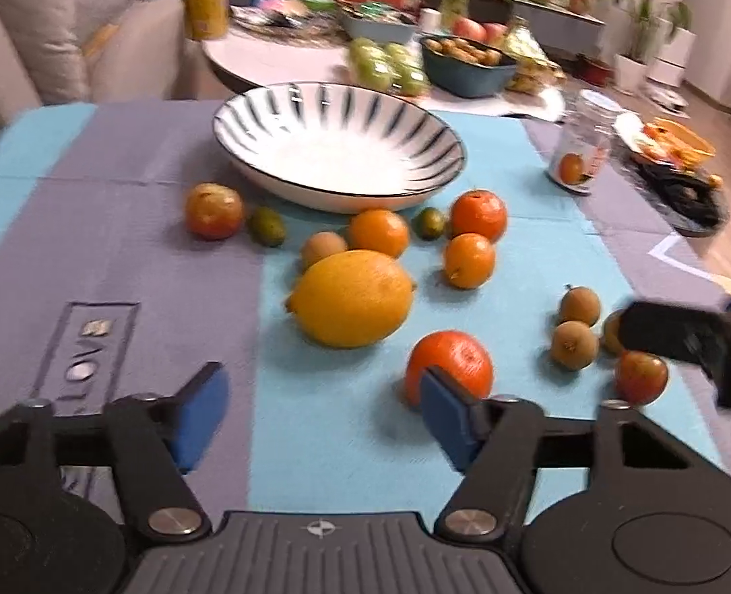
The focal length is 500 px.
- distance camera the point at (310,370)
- 0.238m
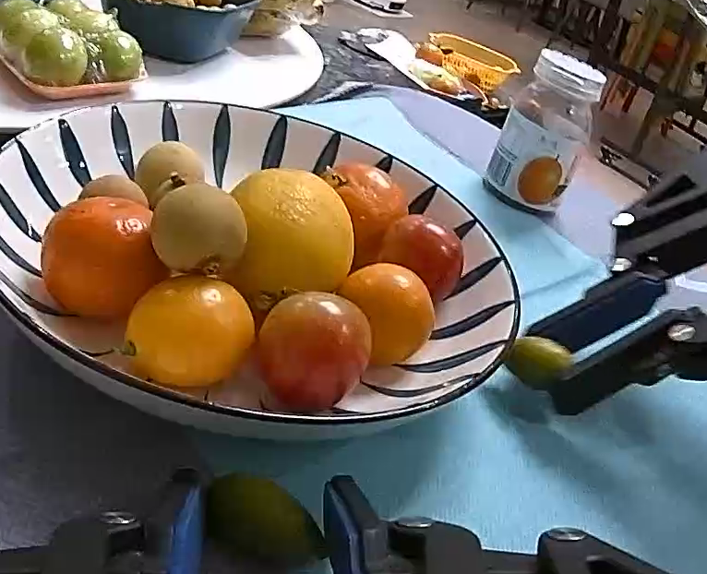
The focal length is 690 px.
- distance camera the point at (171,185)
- 0.241m
